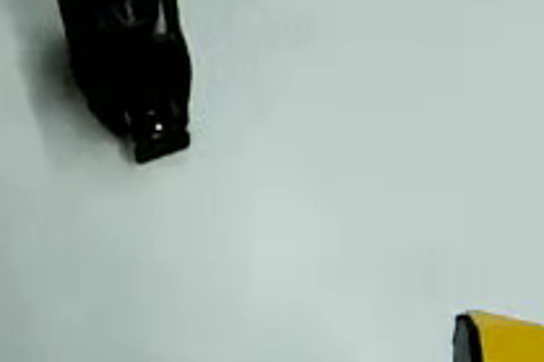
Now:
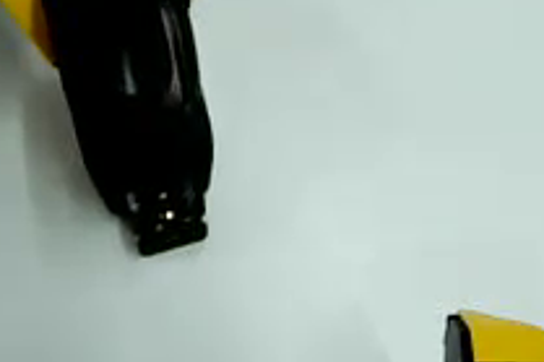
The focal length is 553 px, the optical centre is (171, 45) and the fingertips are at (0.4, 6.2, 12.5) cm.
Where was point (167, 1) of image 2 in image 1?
out of view
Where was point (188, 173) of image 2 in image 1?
[171, 92]
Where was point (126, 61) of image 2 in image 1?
out of view
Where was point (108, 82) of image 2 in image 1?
[110, 15]
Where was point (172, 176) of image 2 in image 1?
[159, 96]
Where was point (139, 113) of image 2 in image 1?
[137, 50]
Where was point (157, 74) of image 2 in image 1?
[148, 12]
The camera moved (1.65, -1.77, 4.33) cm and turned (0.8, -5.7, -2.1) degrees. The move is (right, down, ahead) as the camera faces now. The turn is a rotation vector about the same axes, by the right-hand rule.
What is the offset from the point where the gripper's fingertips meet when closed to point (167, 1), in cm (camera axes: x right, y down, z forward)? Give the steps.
Match in image 1: out of view, so can't triangulate
Depth ≈ 18.0 cm
Right of the camera = (x - centre x) × depth / focal length = (167 - 171) × 18.0 / 553 = -0.1 cm
Down from the camera = (y - centre y) × depth / focal length = (1 - 45) × 18.0 / 553 = -1.4 cm
From the fingertips = (right, down, depth) - fingertips = (-0.1, -1.4, 18.0) - (0.4, 6.2, 12.5) = (-0.5, -7.6, 5.5) cm
Between the fingers? no
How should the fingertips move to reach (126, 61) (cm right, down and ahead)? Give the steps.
Match in image 1: out of view, so can't triangulate
Depth ≈ 17.4 cm
Right of the camera = (x - centre x) × depth / focal length = (126 - 171) × 17.4 / 553 = -1.4 cm
Down from the camera = (y - centre y) × depth / focal length = (61 - 45) × 17.4 / 553 = 0.5 cm
From the fingertips = (right, down, depth) - fingertips = (-1.4, 0.5, 17.4) - (0.4, 6.2, 12.5) = (-1.8, -5.7, 4.9) cm
Between the fingers? no
